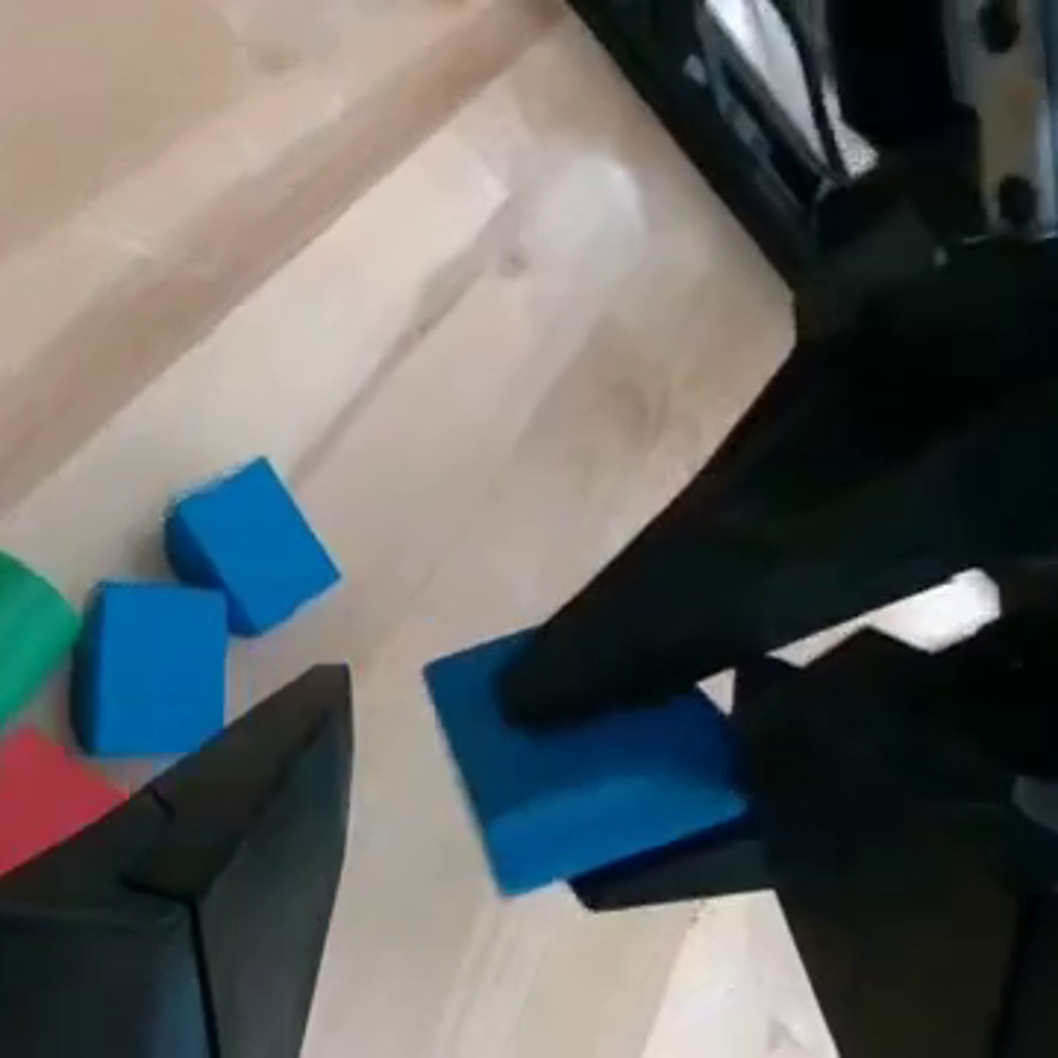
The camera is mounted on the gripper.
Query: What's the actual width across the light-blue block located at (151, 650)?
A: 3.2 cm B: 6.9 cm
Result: A: 3.2 cm
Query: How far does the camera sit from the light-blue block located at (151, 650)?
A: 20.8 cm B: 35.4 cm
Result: A: 20.8 cm
